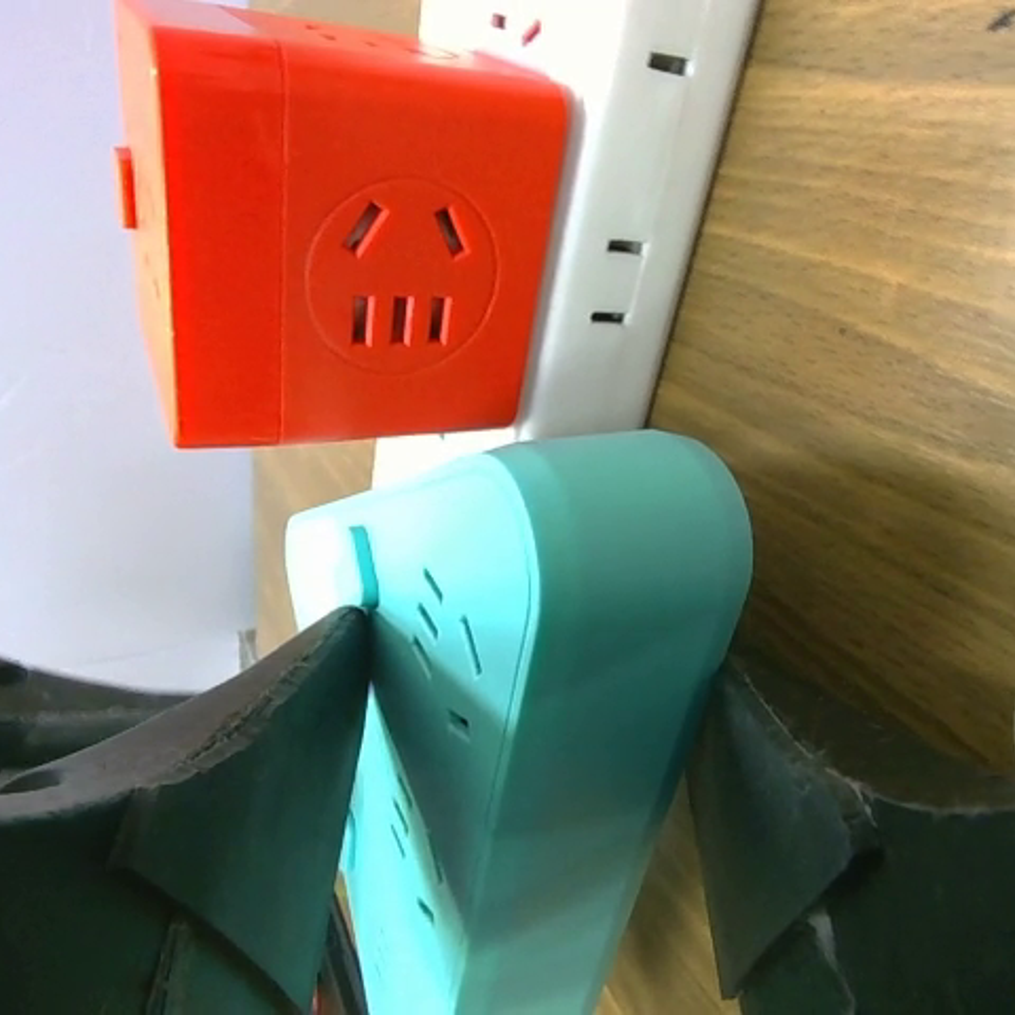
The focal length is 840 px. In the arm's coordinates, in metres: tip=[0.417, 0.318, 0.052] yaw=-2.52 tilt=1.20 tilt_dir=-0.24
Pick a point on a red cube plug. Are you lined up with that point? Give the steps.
Red cube plug: pixel (341, 191)
Spot straight below the gripper: (524, 621)
Error right in the picture: about 0.005 m, ignoring height (the point only appears left of the landing spot because of the viewpoint)
Error up in the picture: about 0.069 m
Picture right, in the arm's axes = (cos(yaw), sin(yaw)) = (cos(-2.52), sin(-2.52)) = (-0.813, -0.582)
Picture up, in the arm's axes = (-sin(yaw), cos(yaw)) = (0.582, -0.813)
Move = error right * picture right + error up * picture up = 0.005 * (-0.813, -0.582) + 0.069 * (0.582, -0.813) = (0.036, -0.059) m
Goal = tip + move = (0.417, 0.318) + (0.036, -0.059) = (0.453, 0.259) m
Length of the move = sqrt(0.036^2 + (-0.059)^2) = 0.069 m
Lined up (within 0.02 m)? 0.069 >= 0.02, so no
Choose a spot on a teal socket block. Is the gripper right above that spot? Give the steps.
Teal socket block: pixel (552, 586)
Spot straight below the gripper: (524, 621)
Error right in the picture: about 0.046 m
Error up in the picture: about 0.015 m
Picture right, in the arm's axes = (cos(yaw), sin(yaw)) = (cos(-2.52), sin(-2.52)) = (-0.813, -0.582)
Picture up, in the arm's axes = (-sin(yaw), cos(yaw)) = (0.582, -0.813)
Move = error right * picture right + error up * picture up = 0.046 * (-0.813, -0.582) + 0.015 * (0.582, -0.813) = (-0.029, -0.039) m
Goal = tip + move = (0.417, 0.318) + (-0.029, -0.039) = (0.388, 0.279) m
Length of the move = sqrt((-0.029)^2 + (-0.039)^2) = 0.049 m
Lined up (within 0.02 m)? 0.049 >= 0.02, so no
